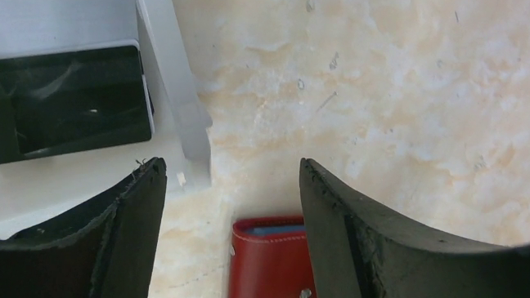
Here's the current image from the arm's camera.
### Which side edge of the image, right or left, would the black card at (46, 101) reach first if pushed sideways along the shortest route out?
left

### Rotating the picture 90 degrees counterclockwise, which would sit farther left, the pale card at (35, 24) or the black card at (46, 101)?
the pale card

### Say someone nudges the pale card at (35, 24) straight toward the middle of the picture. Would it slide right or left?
right

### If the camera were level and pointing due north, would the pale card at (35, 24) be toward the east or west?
west

